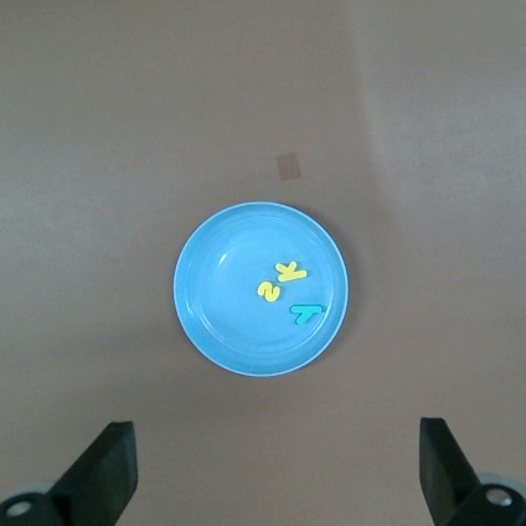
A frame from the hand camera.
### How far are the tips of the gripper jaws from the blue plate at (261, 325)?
Something like 15.8 in.

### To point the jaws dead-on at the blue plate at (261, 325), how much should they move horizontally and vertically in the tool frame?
Shift 1.9 in left and 2.5 in down.

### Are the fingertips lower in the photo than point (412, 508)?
No.

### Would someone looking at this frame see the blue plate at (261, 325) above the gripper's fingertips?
Yes.

